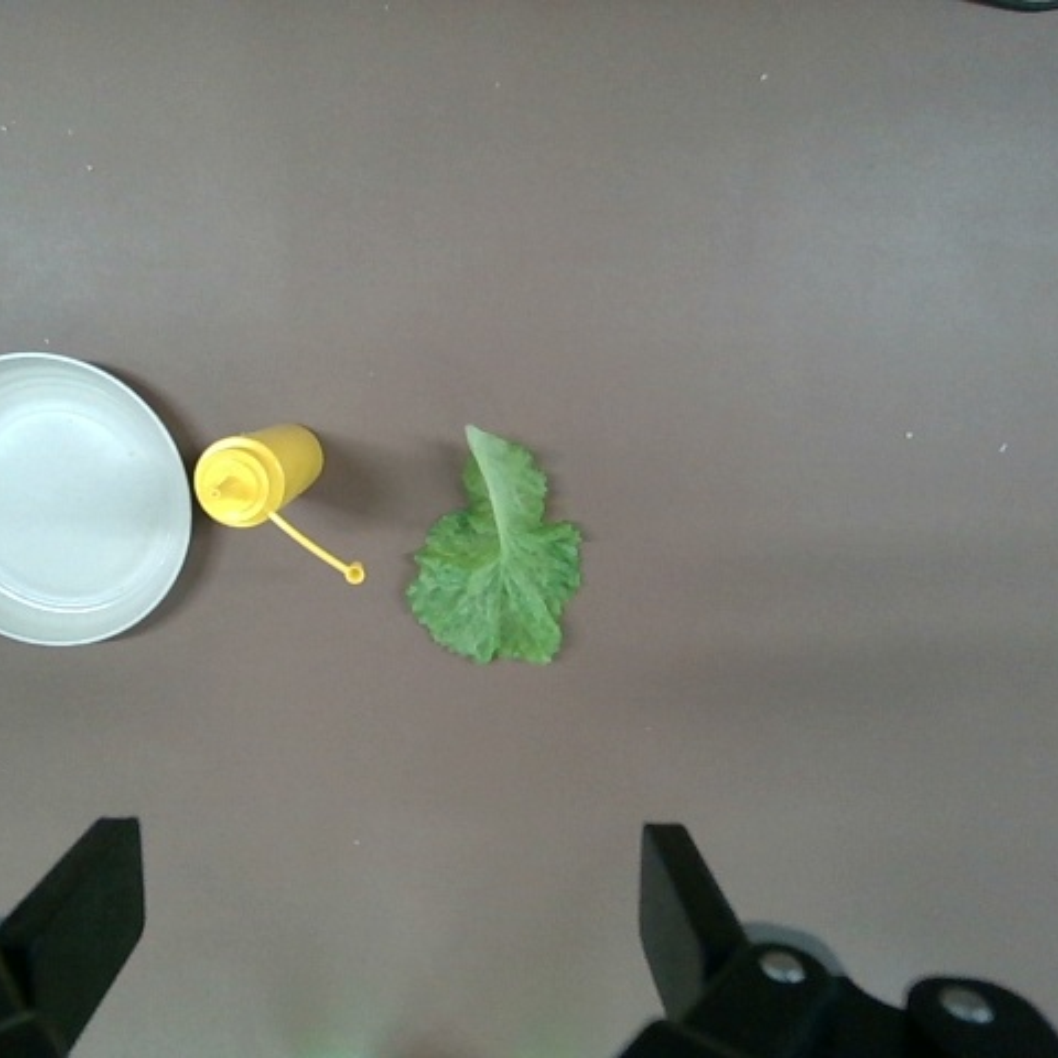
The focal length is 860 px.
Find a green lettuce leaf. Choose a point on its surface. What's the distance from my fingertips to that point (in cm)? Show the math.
Where the fingertips would meet: pixel (398, 842), depth ≈ 16.4 cm
Green lettuce leaf: pixel (490, 589), depth ≈ 57.8 cm
Ahead = object depth − fingertip depth = 57.8 − 16.4 = 41.4 cm
Right of the fingertips ≈ 3.5 cm
Down from the fingertips ≈ -2.1 cm
Straight-line distance = √(ahead² + right² + down²) = √(41.4² + 3.5² + (-2.1)²) = 41.6 cm
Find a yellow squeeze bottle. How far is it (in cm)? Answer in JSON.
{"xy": [252, 474], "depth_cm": 43.1}
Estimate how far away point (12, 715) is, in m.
0.624
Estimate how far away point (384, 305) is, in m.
0.560
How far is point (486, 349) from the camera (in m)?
0.564
